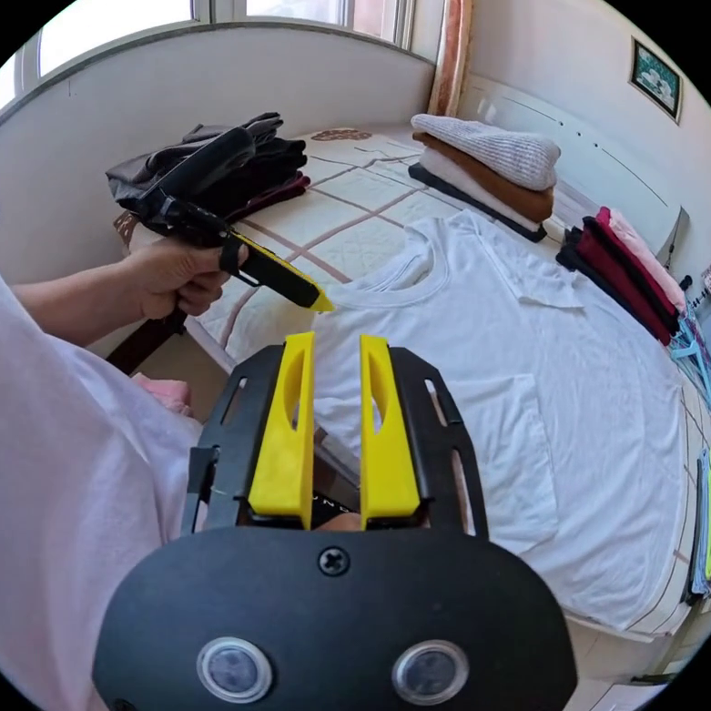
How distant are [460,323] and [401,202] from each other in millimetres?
350

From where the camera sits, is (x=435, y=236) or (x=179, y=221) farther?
(x=435, y=236)

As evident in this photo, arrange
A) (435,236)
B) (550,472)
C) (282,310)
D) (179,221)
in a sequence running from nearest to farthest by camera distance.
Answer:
1. (179,221)
2. (550,472)
3. (282,310)
4. (435,236)

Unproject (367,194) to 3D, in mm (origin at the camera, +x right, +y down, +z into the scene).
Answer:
(30, -360, 512)

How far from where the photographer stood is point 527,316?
0.345 m

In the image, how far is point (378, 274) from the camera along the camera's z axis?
35.2 centimetres

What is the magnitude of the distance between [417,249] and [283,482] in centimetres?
41.7

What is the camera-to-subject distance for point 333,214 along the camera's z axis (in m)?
0.442

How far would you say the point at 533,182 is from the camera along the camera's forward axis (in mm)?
406

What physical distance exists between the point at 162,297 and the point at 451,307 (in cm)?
33.6

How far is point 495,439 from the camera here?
0.799 feet

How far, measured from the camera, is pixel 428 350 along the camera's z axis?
293 mm

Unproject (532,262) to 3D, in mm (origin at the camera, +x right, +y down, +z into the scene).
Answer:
(364, -195, 440)

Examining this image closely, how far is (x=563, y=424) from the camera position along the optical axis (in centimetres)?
25.3

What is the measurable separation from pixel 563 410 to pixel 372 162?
2.516 feet

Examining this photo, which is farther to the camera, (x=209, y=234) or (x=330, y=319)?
(x=330, y=319)

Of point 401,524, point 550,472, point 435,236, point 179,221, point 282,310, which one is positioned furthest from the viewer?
point 435,236

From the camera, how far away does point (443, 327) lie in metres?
0.313

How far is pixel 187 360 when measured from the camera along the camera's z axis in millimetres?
954

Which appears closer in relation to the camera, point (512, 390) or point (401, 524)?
point (401, 524)

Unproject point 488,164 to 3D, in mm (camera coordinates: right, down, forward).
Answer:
(301, -429, 440)

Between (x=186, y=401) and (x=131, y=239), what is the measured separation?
41.5 centimetres

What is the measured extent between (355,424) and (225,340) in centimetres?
21.9
